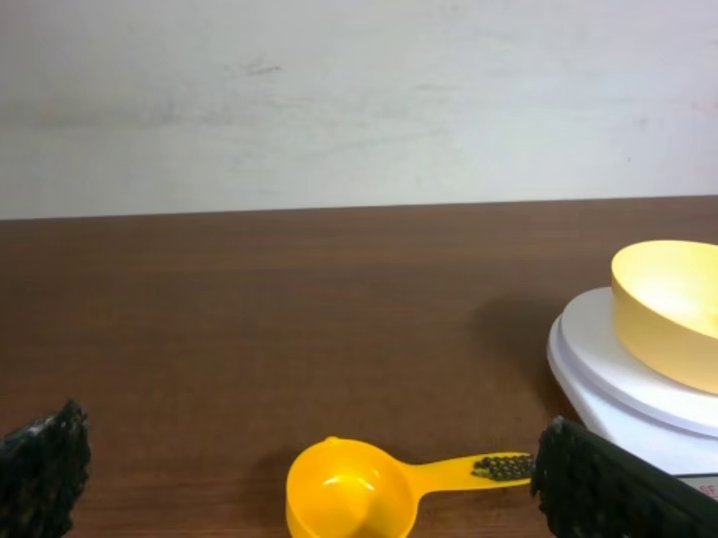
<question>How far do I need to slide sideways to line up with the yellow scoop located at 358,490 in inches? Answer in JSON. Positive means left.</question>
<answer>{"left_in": -0.8}</answer>
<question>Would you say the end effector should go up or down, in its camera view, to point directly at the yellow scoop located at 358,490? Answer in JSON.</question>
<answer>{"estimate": "down"}</answer>
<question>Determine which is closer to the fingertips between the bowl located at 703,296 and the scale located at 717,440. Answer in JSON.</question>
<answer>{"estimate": "scale"}</answer>
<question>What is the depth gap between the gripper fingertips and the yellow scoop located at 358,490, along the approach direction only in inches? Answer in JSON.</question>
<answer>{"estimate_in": 4.3}</answer>
